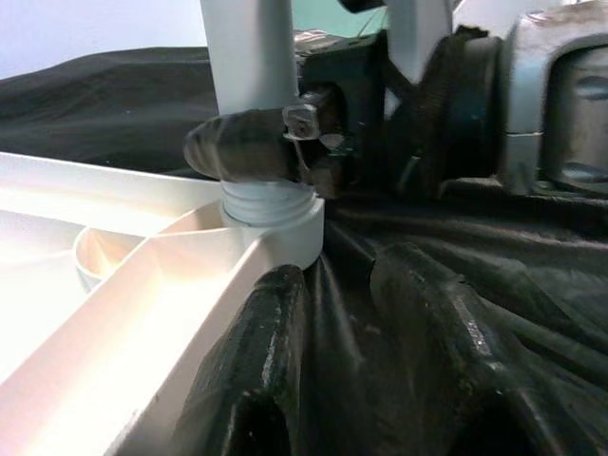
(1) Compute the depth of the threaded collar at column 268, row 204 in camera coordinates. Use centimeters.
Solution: The camera is 15.8 centimeters from the threaded collar at column 268, row 204.
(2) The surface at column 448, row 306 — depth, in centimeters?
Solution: It's roughly 6.6 centimeters from the lens.
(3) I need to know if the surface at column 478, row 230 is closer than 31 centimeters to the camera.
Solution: yep
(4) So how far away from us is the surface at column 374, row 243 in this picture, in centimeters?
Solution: Depth: 19.3 centimeters.
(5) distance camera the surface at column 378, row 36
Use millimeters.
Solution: 110 millimeters.
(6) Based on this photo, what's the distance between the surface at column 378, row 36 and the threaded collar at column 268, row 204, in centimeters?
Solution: Best guess: 7.6 centimeters.
